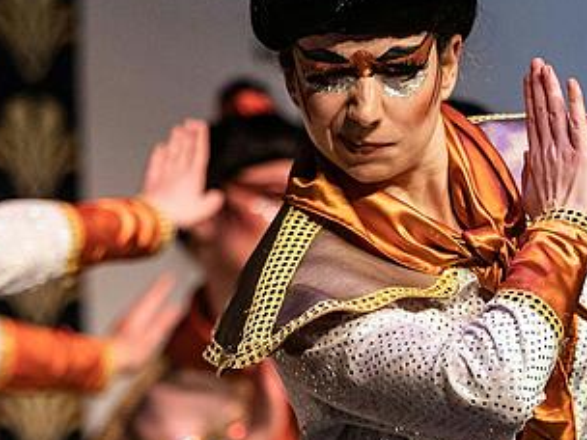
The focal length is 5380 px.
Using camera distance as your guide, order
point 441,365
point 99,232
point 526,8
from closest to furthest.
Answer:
point 441,365 < point 99,232 < point 526,8

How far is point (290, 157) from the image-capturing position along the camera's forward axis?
33.9ft

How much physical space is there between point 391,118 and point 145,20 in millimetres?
6430

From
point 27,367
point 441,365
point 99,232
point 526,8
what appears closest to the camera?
point 441,365

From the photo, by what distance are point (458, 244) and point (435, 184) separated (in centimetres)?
12

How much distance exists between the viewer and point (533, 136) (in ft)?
20.0

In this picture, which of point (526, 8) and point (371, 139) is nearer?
point (371, 139)

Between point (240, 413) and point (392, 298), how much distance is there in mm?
4855

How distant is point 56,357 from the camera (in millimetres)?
9578

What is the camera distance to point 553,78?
19.8 ft

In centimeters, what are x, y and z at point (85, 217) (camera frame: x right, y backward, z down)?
(-31, -794, 0)

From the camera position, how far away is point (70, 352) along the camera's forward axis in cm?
967

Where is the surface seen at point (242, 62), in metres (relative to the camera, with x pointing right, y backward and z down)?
(-0.12, -12.73, -0.37)

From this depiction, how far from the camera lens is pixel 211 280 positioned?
10.6 metres

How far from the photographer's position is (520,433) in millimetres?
6262

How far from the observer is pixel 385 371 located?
233 inches

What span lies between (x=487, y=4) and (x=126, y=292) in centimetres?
624

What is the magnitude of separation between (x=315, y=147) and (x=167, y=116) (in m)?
6.28

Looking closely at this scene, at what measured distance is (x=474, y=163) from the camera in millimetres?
6395

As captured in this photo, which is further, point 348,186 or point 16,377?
point 16,377

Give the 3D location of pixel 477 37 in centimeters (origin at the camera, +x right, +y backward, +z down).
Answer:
(22, -645, -22)

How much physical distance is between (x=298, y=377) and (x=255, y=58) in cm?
649

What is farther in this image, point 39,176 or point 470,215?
point 39,176
